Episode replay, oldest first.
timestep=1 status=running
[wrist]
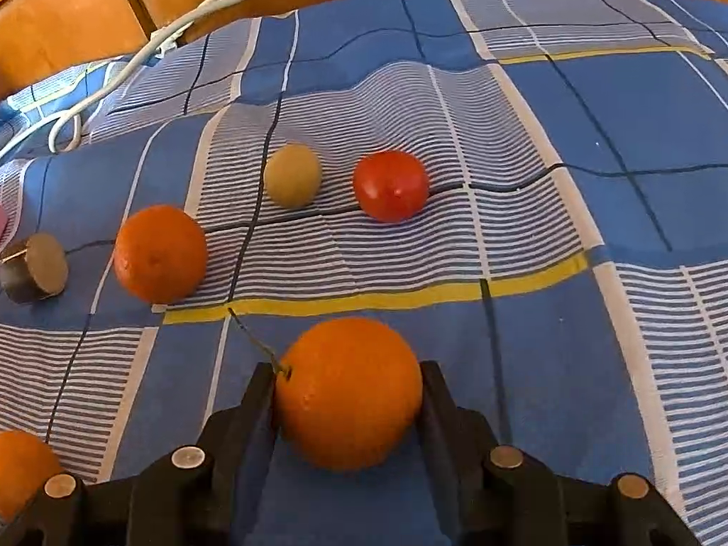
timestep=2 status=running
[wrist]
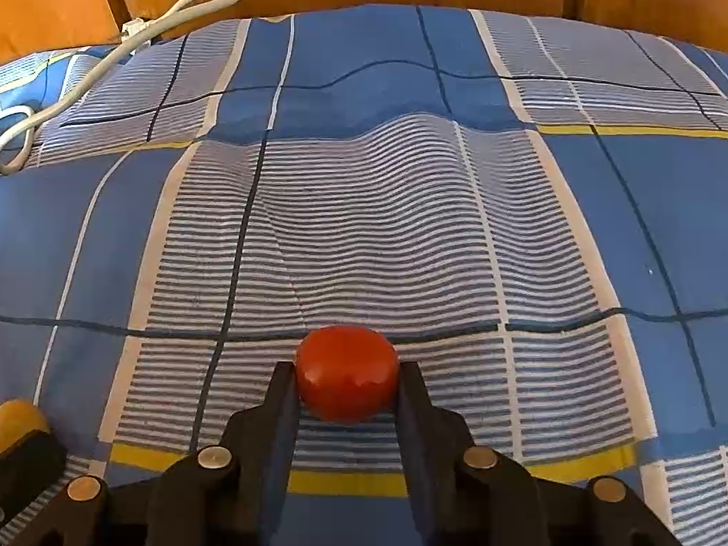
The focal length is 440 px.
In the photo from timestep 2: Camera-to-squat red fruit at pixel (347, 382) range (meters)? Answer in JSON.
{"answer_m": 0.108}

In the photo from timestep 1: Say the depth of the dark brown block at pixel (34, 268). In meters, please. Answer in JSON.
{"answer_m": 0.176}

